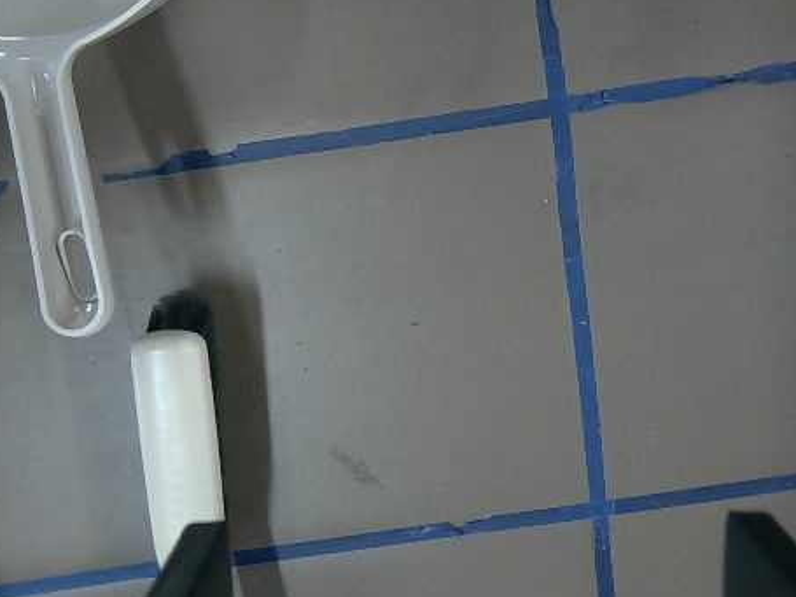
**How much does the wrist need to advance for the fingertips to be even with the handle near (51, 163)? Round it.**
About 9 inches.

**Align with the handle near (51, 163): left or right?**
Left.

**vertical offset of the handle near (51, 163) from the tool axis in the gripper's own frame? Round it.**
Up: 3 inches.

